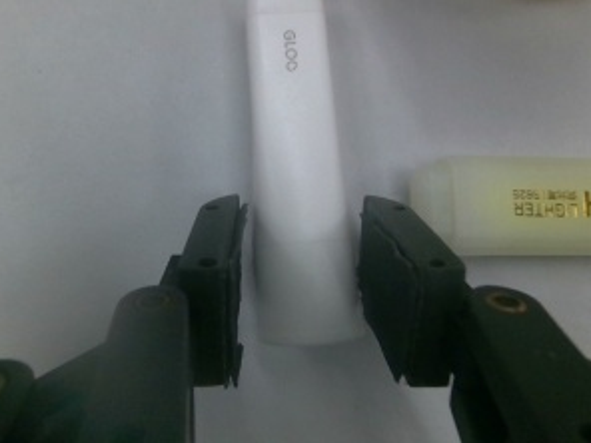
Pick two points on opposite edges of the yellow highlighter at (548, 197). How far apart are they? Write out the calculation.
True size: about 2.4 cm
Edges: (548, 158), (548, 254)
Size in pixels = 254 - 158 = 96 px
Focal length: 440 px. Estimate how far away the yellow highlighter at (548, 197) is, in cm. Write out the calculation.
Distance = focal length * true size / size in pixels = 440 * 2.4 / 96 = 11.0 cm
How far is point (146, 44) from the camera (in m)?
0.123
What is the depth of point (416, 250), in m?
0.070
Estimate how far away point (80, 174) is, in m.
0.118
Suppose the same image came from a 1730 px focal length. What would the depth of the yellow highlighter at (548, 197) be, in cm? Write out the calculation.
Distance = focal length * true size / size in pixels = 1730 * 2.4 / 96 = 43.2 cm
